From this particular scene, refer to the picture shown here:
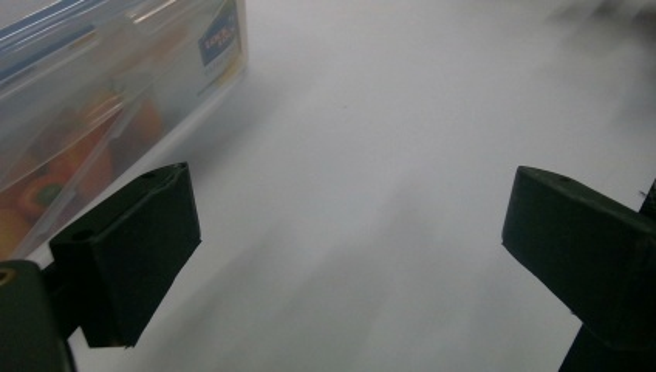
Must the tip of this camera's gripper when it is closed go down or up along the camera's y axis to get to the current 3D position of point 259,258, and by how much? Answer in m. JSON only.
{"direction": "down", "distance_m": 0.024}

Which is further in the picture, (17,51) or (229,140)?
(229,140)

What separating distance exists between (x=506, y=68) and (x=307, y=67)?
124 mm

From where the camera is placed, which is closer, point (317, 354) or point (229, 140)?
point (317, 354)

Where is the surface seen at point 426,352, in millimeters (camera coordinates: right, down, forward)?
(33, 56, 112)

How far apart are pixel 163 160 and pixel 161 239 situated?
0.076 metres

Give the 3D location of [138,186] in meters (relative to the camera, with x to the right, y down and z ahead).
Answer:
(-0.043, 0.000, 0.077)

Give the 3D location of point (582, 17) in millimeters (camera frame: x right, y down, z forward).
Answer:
(193, -128, 253)

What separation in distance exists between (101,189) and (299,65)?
0.372 ft

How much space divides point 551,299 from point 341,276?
82 mm

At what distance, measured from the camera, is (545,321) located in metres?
0.123

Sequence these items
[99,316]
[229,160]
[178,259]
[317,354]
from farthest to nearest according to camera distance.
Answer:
[229,160] > [317,354] > [178,259] > [99,316]

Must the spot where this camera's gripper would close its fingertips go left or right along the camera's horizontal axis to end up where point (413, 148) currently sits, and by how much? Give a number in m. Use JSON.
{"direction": "right", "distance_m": 0.031}

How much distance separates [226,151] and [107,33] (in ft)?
0.205

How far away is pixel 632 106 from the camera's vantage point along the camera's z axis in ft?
0.659

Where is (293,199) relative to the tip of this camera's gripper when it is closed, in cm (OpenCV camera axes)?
(-2.4, 0.3, 2.7)

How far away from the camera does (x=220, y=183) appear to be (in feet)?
0.454

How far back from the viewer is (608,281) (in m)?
0.061

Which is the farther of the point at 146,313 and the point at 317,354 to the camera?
the point at 317,354

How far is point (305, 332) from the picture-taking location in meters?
0.111

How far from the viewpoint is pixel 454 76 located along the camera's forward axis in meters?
0.195

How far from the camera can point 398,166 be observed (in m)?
0.154

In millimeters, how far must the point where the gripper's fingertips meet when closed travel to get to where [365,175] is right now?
39

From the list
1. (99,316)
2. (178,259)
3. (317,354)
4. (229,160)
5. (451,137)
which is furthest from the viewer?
(451,137)

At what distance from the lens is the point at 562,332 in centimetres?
12.1

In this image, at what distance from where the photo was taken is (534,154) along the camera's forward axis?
0.169 m

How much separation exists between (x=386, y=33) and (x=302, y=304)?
17.3 centimetres
